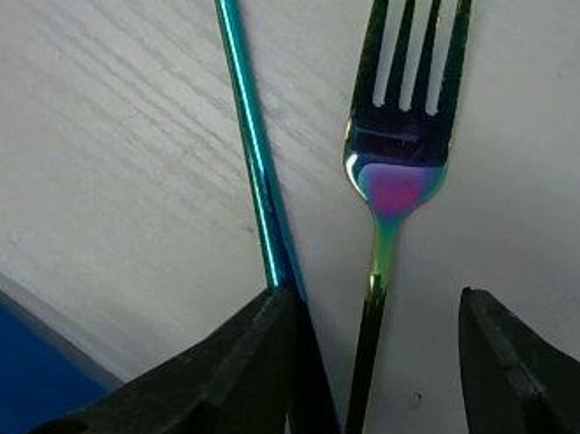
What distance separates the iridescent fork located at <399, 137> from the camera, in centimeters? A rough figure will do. 15cm.
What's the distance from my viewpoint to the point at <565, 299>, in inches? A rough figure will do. 6in.
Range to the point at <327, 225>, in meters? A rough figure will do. 0.16m.
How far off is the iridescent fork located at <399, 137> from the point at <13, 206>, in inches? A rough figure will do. 3in.
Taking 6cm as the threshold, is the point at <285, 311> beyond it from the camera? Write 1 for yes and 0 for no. 1
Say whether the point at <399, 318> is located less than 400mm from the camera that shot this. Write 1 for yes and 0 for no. 1
